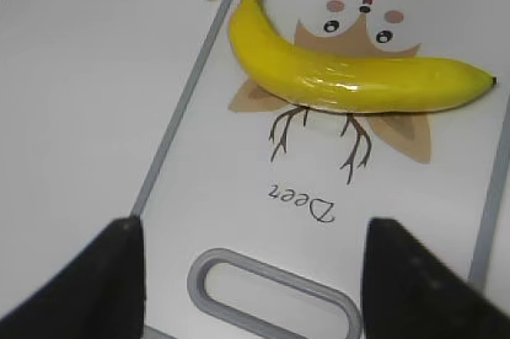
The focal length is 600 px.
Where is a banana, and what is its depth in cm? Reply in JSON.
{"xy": [312, 79], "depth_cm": 39.0}
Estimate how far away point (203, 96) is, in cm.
44.4
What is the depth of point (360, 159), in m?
0.395
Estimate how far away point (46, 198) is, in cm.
45.0
